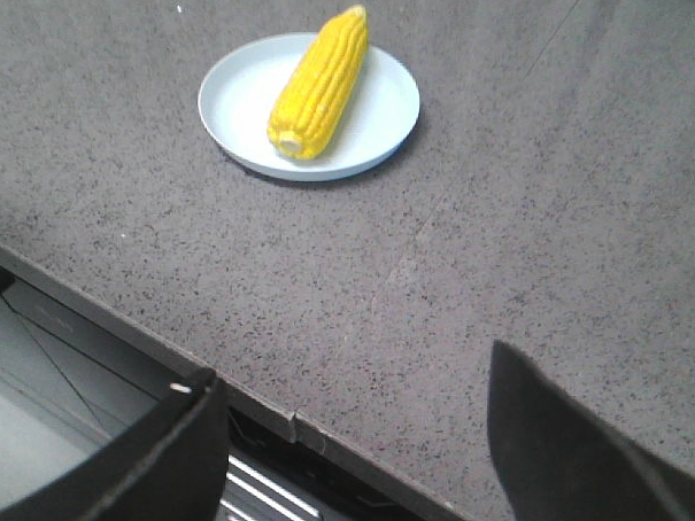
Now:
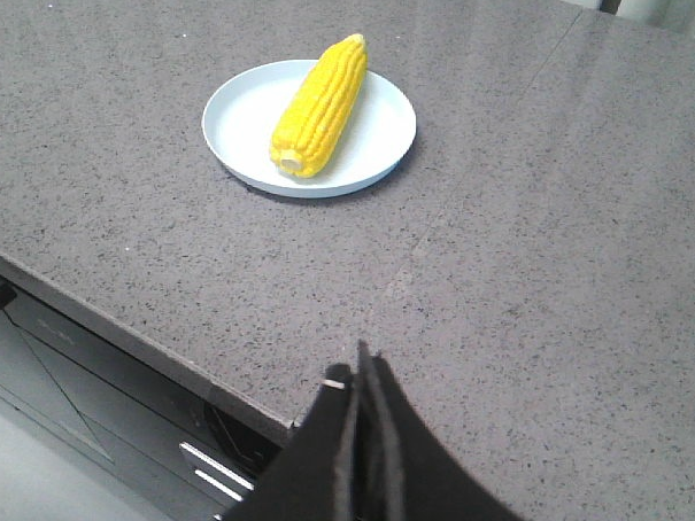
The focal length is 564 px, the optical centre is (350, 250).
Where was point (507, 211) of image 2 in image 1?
[513, 194]
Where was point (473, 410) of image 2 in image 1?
[479, 401]
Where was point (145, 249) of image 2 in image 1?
[141, 236]
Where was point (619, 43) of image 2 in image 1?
[631, 14]
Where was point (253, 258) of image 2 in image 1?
[252, 245]
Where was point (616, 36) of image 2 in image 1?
[627, 6]
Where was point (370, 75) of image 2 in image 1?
[372, 50]
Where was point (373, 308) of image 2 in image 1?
[376, 295]
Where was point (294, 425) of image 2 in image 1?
[296, 417]
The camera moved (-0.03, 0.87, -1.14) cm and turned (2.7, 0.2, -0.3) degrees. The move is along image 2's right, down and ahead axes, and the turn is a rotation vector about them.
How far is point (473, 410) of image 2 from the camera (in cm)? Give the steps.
Same point in image 1: (479, 401)
Lens distortion: small
Corrected for the turn = (479, 401) rotated by (-2.7, -0.2, 0.3) degrees = (478, 430)
Disparity in y = 430 - 410 = 20 px
Pixels from centre = 430 - 250 = 180 px
Depth = (focal length * move down - pixels from centre * move ahead) / disparity = (564 * 0.87 - 180 * (-1.14)) / 20 = (490.68 - (-205.2)) / 20 = 695.88 / 20 = 34.8 cm
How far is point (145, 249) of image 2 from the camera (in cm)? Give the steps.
Same point in image 1: (141, 236)
Lens distortion: small
Corrected for the turn = (141, 236) rotated by (-2.7, -0.2, 0.3) degrees = (139, 261)
Disparity in y = 261 - 249 = 12 px
Pixels from centre = 261 - 250 = 11 px
Depth = (focal length * move down - pixels from centre * move ahead) / disparity = (564 * 0.87 - 11 * (-1.14)) / 12 = (490.68 - (-12.54)) / 12 = 503.22 / 12 = 41.9 cm
